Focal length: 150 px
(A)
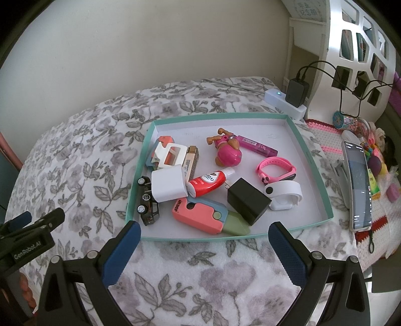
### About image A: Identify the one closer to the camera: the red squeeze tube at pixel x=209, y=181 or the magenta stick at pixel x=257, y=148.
the red squeeze tube

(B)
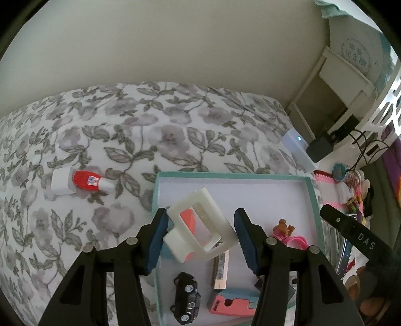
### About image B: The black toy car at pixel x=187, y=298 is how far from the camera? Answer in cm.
approx. 13.4 cm

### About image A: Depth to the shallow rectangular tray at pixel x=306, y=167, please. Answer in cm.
approx. 23.1 cm

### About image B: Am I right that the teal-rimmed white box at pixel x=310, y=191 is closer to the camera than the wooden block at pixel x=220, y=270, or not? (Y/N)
N

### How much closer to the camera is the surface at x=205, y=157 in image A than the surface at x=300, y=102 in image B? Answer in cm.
16.8 cm

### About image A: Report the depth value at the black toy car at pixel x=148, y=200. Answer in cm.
approx. 19.9 cm

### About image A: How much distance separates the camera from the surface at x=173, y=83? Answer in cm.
approx. 47.0 cm

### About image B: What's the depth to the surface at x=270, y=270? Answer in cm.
approx. 5.2 cm

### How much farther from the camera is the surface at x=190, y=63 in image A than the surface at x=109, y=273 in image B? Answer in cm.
30.1 cm

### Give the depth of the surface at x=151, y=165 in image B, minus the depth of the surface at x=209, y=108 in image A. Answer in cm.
-11.4 cm

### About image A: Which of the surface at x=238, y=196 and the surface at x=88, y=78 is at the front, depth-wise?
the surface at x=238, y=196

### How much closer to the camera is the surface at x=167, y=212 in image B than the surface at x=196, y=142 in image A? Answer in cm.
17.9 cm

